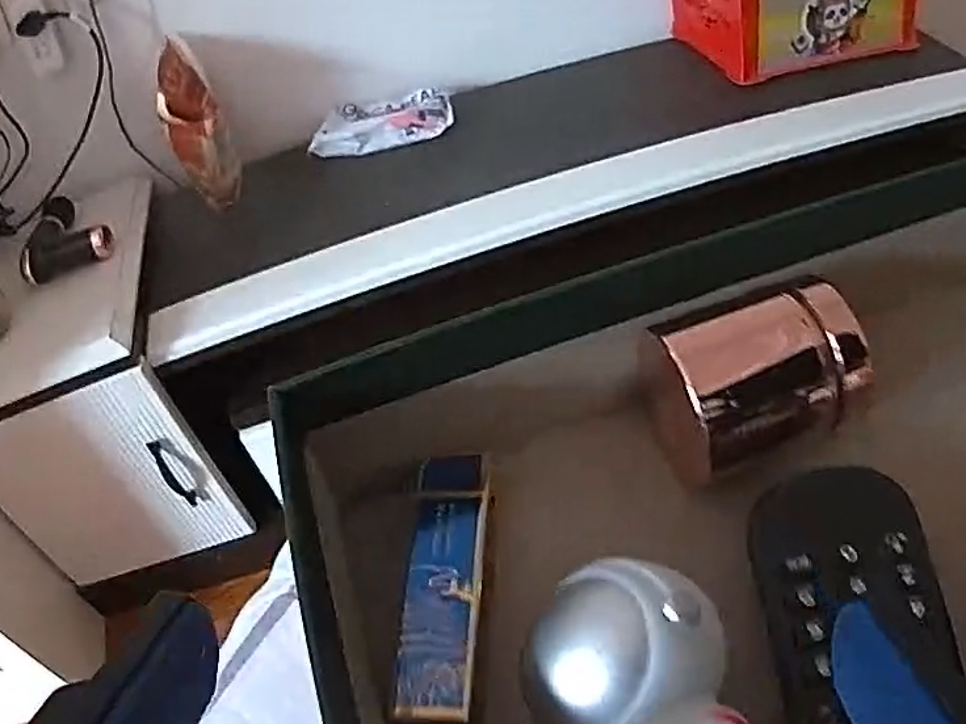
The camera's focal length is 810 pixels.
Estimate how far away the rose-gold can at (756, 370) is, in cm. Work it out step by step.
Real size ≈ 3.9 cm
Edges: (732, 299), (781, 442)
Size in pixels = √((781 - 732)² + (442 - 299)²) = 151 px
Distance = focal length · real size / size in pixels = 810 · 3.9 / 151 = 20.9 cm
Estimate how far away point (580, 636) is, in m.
0.152
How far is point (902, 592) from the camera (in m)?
0.169
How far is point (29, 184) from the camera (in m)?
0.958
